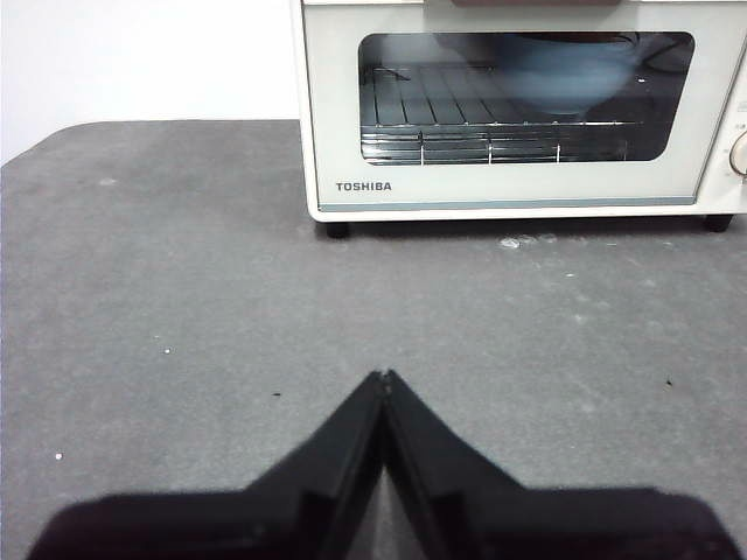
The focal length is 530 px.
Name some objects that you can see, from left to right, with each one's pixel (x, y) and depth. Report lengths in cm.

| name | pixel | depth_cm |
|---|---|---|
| white toaster oven | [342, 41] | 34.0 |
| blue bowl | [552, 76] | 36.0 |

